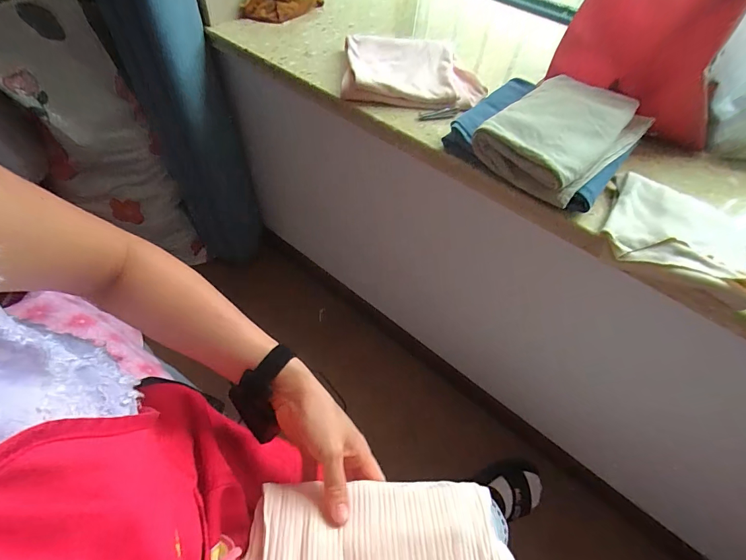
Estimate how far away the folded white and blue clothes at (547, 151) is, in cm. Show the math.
Opposite edges: (459, 115), (603, 190)
Actual span ≈ 25.3 cm
Span in pixels = sqrt((603 - 459)^2 + (190 - 115)^2) = 162 px
Focal length ≈ 370 px
Distance from the camera = focal length * actual span / span in pixels = 370 * 25.3 / 162 = 57.8 cm
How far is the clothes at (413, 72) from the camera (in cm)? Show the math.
Opposite edges: (342, 77), (486, 88)
Actual span ≈ 27.3 cm
Span in pixels = sqrt((486 - 342)^2 + (88 - 77)^2) = 144 px
Distance from the camera = focal length * actual span / span in pixels = 370 * 27.3 / 144 = 70.1 cm
